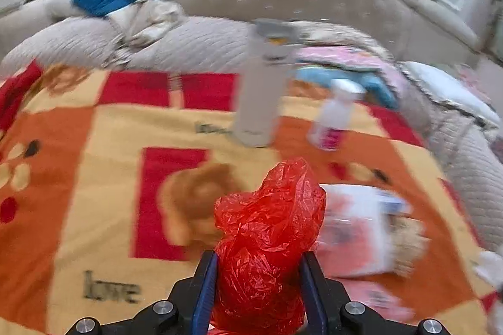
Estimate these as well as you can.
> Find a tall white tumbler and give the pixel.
<262, 86>
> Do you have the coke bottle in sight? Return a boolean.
false
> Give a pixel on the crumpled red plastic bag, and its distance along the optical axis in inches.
<268, 228>, 4 in
